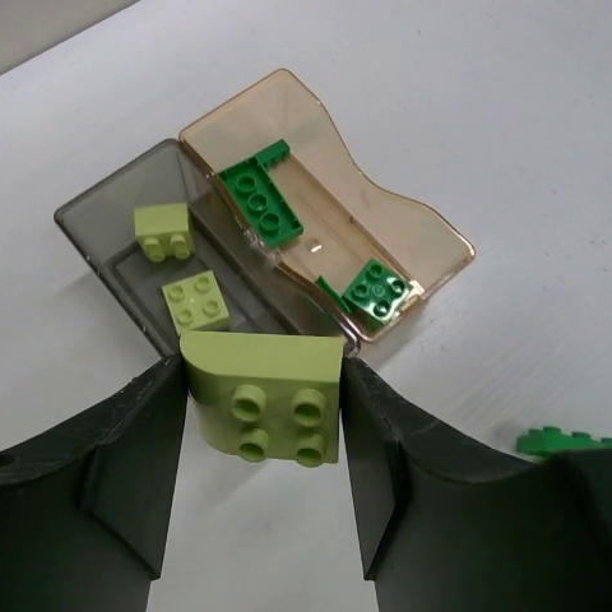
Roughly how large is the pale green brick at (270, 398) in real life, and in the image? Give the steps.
Actual span ≈ 4.1 cm
Edges: (192, 395), (338, 402)
Apparent span = √((338 − 192)² + (402 − 395)²) = 146 px
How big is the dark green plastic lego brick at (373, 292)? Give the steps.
Actual span ≈ 3.0 cm
Edges: (356, 278), (396, 310)
Apparent span = √((396 − 356)² + (310 − 278)²) = 51 px
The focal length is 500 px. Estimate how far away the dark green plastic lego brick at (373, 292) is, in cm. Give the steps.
Distance from the camera = focal length × actual span / apparent span = 500 × 3.0 / 51 = 29.4 cm
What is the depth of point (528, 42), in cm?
39.0
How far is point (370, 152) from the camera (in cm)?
35.3
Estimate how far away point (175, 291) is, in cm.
29.1
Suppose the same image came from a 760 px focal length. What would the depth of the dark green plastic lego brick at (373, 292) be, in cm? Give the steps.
Distance from the camera = focal length × actual span / apparent span = 760 × 3.0 / 51 = 44.7 cm
